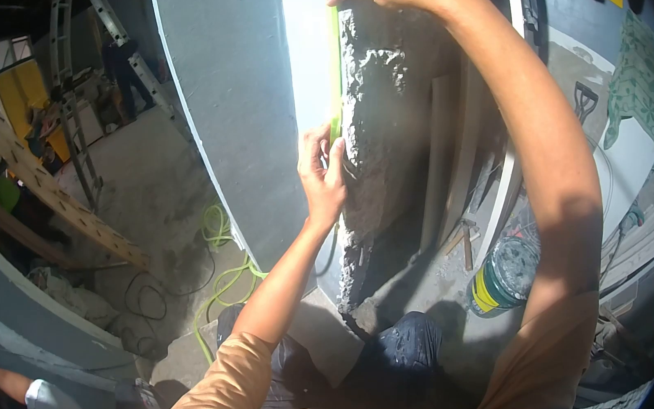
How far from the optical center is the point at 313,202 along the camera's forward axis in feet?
1.324

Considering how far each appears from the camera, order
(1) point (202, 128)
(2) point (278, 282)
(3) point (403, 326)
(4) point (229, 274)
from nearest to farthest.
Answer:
(1) point (202, 128)
(2) point (278, 282)
(3) point (403, 326)
(4) point (229, 274)

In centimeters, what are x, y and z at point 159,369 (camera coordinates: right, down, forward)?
(-74.3, 75.7, 76.3)

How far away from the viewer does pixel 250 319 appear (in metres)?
0.393

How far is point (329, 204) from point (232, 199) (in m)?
0.217

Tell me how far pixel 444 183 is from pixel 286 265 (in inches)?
30.65

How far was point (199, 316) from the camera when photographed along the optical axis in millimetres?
1056

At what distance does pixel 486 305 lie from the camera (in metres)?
0.843

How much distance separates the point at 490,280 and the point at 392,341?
1.620 ft

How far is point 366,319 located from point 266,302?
2.607ft

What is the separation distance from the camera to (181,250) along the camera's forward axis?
1.363 m

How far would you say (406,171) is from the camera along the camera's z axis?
36.31 inches

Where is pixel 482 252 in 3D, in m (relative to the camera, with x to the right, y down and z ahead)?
(0.747, 0.232, 1.023)

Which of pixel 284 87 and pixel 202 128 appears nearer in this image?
pixel 202 128

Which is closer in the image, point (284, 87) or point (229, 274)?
point (284, 87)

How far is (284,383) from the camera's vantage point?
1.663 ft

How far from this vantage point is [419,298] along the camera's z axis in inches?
41.47

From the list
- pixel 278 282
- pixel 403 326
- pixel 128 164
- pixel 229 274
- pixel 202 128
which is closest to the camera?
pixel 202 128

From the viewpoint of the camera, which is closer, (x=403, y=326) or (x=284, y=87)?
(x=284, y=87)

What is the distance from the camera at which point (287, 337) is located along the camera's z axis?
0.628 metres

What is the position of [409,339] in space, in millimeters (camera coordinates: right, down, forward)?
(230, 373, 595)

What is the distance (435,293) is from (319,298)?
547 millimetres

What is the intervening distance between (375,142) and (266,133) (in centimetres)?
20.1
